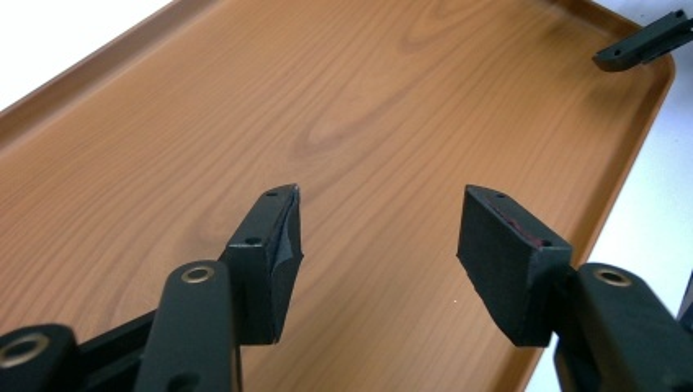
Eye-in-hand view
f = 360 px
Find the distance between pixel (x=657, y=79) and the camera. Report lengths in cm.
about 22.5 centimeters
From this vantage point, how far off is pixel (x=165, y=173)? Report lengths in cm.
about 17.9 centimeters
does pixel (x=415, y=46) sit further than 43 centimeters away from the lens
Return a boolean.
false
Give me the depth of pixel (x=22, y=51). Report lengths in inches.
about 8.0 inches
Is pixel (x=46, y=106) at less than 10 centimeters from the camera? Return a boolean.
false
